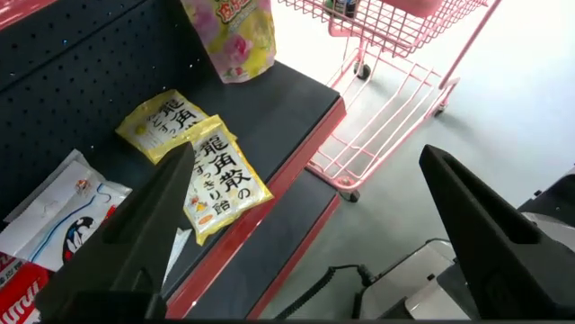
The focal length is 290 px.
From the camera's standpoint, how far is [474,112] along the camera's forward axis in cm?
117.8

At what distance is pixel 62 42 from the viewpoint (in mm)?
412

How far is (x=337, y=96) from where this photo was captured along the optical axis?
59.5cm

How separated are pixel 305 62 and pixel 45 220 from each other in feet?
3.549

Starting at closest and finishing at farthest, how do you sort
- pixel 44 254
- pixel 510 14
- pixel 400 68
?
pixel 44 254
pixel 400 68
pixel 510 14

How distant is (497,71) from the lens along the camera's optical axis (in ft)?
4.198

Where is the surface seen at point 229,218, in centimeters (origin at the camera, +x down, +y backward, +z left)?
(7.5, -44.8, 8.7)

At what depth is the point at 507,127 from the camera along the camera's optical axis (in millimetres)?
1139

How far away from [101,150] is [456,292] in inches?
23.80

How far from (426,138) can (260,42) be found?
0.811 metres

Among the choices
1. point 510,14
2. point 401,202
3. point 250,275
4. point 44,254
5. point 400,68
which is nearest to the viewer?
point 44,254

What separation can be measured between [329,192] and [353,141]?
0.808 ft

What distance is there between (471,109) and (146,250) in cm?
137.3

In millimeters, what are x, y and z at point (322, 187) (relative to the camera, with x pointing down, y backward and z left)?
(61, -924, -108)

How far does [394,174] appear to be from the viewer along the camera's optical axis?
3.485 ft

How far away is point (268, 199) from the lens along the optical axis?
47.5cm

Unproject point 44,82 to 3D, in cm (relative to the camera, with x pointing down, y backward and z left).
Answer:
(-12.1, -41.8, 34.2)

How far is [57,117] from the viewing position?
455 mm

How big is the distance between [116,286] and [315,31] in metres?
1.454

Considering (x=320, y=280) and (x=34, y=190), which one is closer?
(x=34, y=190)

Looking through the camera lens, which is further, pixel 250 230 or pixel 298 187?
pixel 298 187

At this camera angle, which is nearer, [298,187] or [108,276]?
[108,276]

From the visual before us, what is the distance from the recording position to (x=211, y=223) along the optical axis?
17.41 inches
